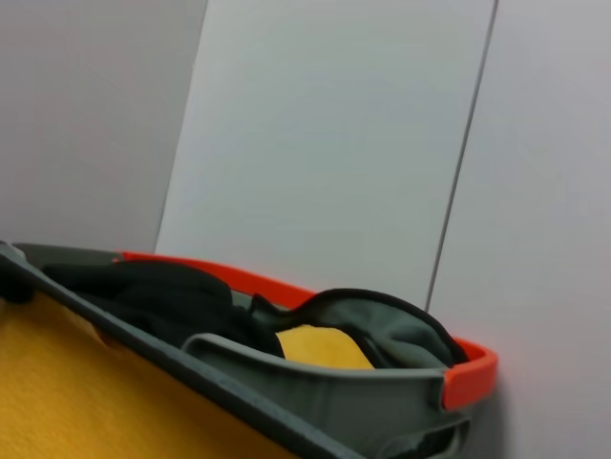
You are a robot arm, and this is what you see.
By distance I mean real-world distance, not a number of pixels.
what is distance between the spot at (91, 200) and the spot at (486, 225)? approximately 465 mm
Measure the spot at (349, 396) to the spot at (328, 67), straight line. approximately 413 mm
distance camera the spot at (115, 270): approximately 435 mm
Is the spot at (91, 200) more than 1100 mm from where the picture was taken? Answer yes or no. no
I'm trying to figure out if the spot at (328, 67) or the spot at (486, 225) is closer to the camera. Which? the spot at (486, 225)
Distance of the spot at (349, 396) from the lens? approximately 293 mm
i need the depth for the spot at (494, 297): approximately 475 mm
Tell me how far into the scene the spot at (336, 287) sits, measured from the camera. approximately 578 mm
